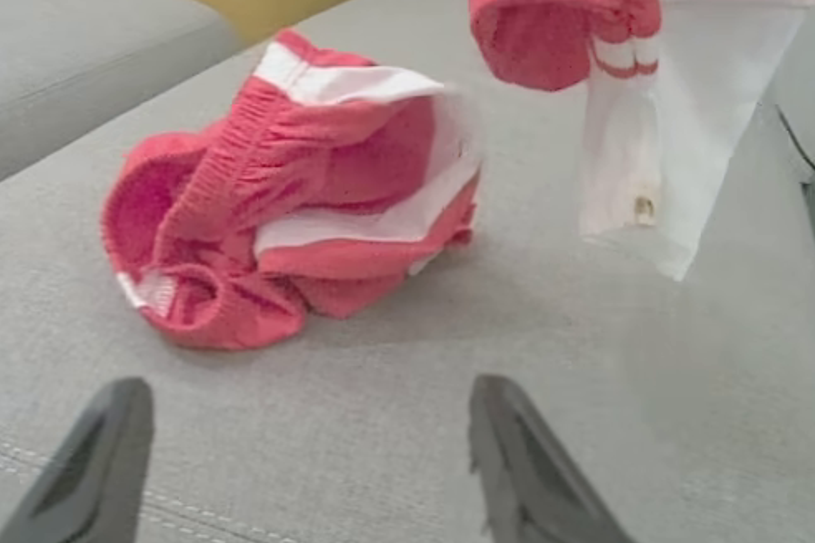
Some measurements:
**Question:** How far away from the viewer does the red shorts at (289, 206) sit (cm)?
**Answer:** 35.1 centimetres

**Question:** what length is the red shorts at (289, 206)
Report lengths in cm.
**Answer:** 16.2 centimetres

